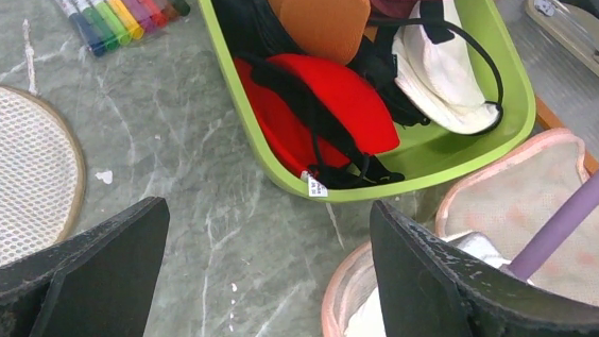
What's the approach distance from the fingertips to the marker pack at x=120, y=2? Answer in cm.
That'd be 28.2 centimeters.
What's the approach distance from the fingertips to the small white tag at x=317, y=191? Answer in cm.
That'd be 10.3 centimeters.
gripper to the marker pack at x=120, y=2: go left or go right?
Left, that's it.
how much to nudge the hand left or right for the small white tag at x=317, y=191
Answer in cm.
2.6 centimeters to the right or so.
